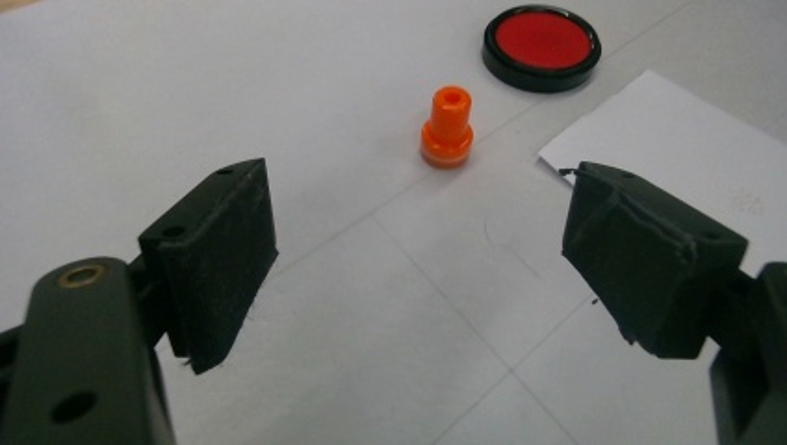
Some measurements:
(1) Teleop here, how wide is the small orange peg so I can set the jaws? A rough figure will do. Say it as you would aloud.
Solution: one inch
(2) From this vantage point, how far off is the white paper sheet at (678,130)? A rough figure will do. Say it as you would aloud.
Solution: eight inches
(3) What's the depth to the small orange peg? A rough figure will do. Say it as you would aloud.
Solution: seven inches
